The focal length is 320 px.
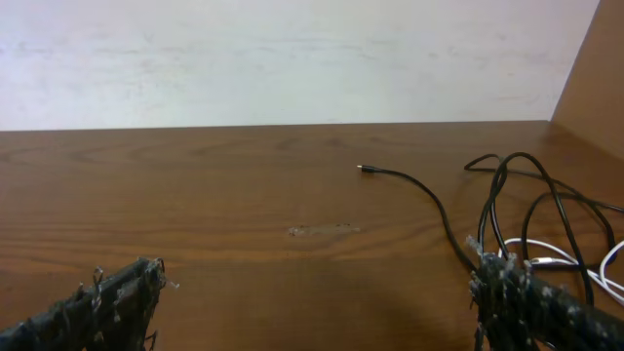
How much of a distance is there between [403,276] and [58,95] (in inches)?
25.58

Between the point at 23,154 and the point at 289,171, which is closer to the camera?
the point at 289,171

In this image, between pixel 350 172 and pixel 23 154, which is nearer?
pixel 350 172

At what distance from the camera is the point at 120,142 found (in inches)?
21.69

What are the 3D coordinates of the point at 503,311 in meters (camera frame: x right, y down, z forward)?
(0.048, 0.034, 0.077)

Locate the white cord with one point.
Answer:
(561, 261)

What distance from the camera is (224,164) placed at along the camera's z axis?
0.491 metres

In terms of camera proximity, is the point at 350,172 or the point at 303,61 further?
the point at 303,61

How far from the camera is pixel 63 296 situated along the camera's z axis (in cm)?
28.5

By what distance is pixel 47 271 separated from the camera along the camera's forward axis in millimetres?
308

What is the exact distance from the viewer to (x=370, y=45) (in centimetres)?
55.1

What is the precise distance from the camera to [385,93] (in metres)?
0.600

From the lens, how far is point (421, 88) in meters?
0.598

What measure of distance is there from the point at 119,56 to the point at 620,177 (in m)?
0.815

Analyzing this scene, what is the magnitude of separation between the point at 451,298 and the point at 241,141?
0.407 metres

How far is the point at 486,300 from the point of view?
0.085m

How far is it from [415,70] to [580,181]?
30.9cm

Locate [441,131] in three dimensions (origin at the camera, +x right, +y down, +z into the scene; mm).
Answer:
(253, -82, 605)
